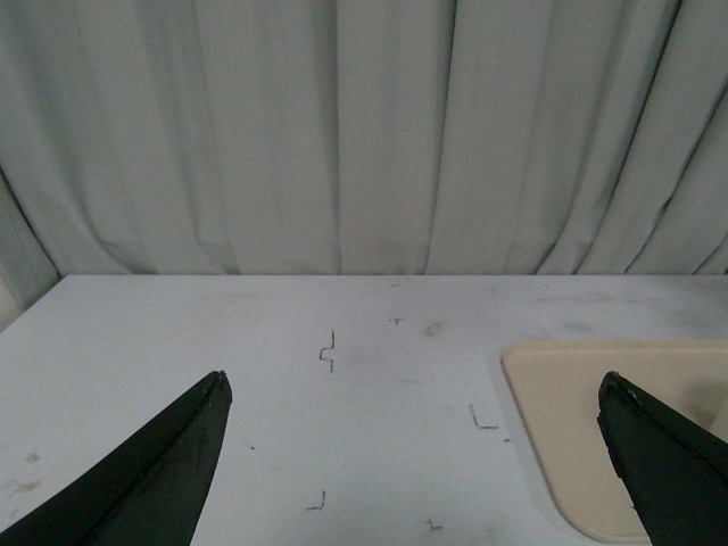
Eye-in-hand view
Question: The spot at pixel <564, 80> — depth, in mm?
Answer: 487 millimeters

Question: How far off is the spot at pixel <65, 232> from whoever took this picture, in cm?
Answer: 58.8 centimeters

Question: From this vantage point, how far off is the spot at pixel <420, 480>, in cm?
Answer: 36.2 centimeters

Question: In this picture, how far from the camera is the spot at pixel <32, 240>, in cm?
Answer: 58.7 centimeters

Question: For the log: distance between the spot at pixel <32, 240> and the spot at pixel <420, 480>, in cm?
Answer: 56.9 centimeters

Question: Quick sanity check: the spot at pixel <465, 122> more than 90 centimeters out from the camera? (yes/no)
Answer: No

